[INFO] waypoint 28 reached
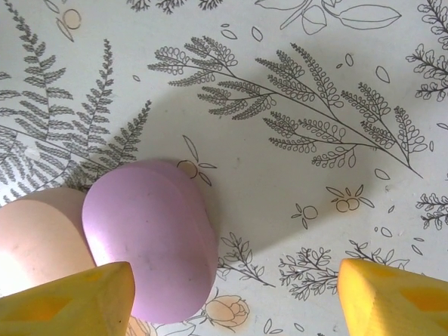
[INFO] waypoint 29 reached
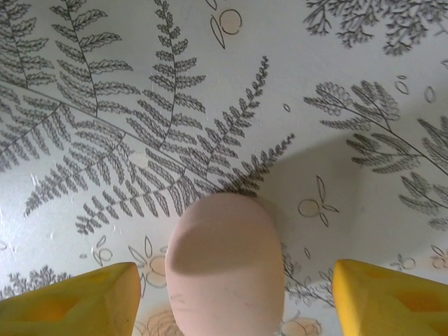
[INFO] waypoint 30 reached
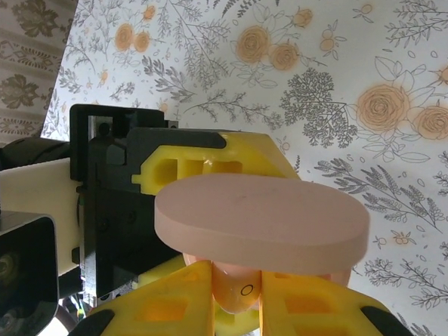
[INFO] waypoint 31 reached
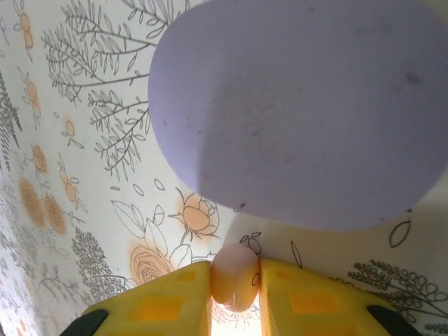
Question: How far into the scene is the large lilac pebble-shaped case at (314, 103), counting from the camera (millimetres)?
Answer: 57

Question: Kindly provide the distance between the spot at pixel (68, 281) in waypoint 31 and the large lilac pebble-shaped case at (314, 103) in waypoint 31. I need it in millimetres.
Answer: 238

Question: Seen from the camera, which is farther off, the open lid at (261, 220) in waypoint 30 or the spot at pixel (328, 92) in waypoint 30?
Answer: spot at pixel (328, 92) in waypoint 30

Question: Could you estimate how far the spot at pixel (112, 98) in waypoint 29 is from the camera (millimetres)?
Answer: 103

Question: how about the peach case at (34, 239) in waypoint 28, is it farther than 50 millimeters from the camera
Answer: Yes

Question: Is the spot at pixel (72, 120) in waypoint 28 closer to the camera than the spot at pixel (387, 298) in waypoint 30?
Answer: Yes

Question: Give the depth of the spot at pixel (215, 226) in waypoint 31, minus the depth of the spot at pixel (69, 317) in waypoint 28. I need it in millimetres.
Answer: 40

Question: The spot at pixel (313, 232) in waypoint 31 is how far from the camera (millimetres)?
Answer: 79

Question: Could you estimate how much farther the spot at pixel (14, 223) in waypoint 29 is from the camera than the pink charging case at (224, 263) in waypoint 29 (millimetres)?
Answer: 29

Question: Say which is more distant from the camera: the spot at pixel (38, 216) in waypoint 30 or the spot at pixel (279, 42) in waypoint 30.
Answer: spot at pixel (279, 42) in waypoint 30

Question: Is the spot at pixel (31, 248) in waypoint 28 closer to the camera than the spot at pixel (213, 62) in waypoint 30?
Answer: Yes

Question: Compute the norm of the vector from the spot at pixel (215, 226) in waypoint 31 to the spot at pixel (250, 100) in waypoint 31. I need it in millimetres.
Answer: 55

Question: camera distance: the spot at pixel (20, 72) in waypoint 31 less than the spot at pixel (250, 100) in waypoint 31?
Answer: No

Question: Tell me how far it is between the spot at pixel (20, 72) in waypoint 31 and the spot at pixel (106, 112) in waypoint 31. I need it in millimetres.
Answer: 89

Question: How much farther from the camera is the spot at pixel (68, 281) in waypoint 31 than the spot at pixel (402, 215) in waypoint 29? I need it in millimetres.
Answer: 111

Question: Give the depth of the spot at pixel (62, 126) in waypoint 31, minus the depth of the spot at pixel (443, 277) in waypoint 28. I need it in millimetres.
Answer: 42

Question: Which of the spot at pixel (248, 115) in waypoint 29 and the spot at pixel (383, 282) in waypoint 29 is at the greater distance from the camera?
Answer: spot at pixel (248, 115) in waypoint 29

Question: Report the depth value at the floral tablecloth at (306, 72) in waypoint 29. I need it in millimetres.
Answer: 97

